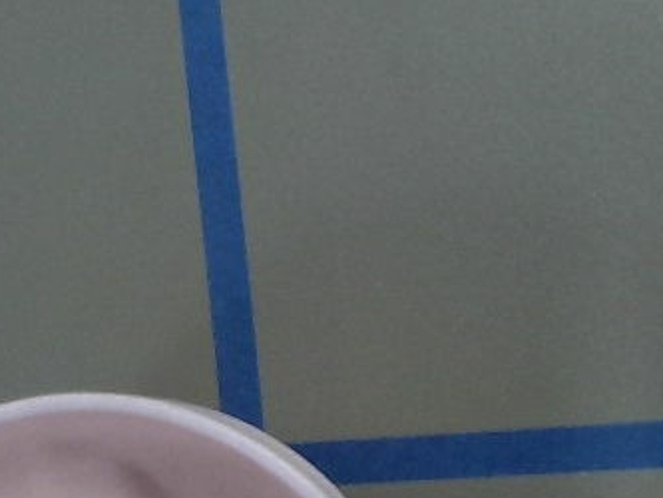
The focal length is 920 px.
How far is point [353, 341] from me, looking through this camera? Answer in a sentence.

The z-distance from the camera to point [353, 341] is 20.8 cm.

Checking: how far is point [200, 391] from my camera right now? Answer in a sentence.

The camera is separated from point [200, 391] by 21.3 cm.

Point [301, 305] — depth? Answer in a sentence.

Point [301, 305] lies at roughly 20.9 cm from the camera.

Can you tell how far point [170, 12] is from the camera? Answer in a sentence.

In camera coordinates, point [170, 12] has a depth of 21.3 cm.

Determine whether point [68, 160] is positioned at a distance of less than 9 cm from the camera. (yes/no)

no

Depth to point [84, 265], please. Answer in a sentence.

The photo places point [84, 265] at a depth of 21.6 cm.

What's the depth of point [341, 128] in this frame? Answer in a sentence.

Looking through the camera, point [341, 128] is about 20.7 cm away.

